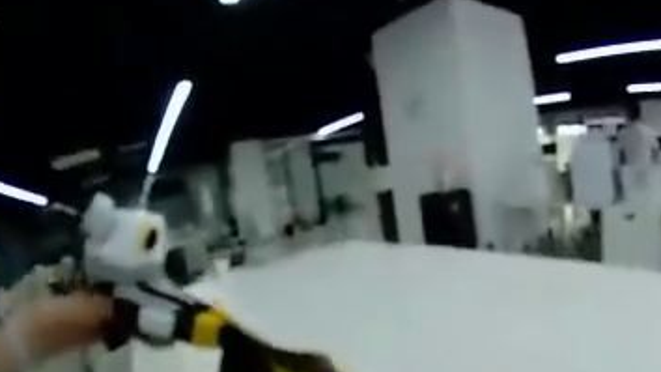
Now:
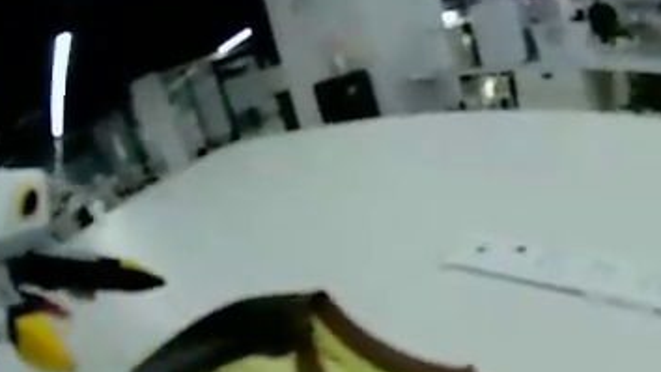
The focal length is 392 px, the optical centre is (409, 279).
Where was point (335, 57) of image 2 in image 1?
[442, 172]
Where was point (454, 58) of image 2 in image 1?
[549, 188]
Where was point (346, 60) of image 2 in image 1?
[451, 177]
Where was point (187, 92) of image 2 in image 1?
[283, 165]
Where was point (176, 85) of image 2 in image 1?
[274, 155]
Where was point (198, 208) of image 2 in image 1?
[350, 301]
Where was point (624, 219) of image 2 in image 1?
out of view
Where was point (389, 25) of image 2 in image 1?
[492, 147]
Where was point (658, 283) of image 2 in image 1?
out of view
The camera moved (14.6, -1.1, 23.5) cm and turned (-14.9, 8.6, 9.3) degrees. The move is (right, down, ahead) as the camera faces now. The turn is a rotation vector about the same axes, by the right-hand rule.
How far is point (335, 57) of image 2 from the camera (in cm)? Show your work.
Same point in image 1: (442, 172)
Lens distortion: too large to triangulate
Depth by eye ≈ 235.1 cm
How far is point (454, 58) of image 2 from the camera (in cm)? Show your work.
Same point in image 1: (549, 188)
Lens distortion: too large to triangulate
Depth by eye ≈ 222.1 cm
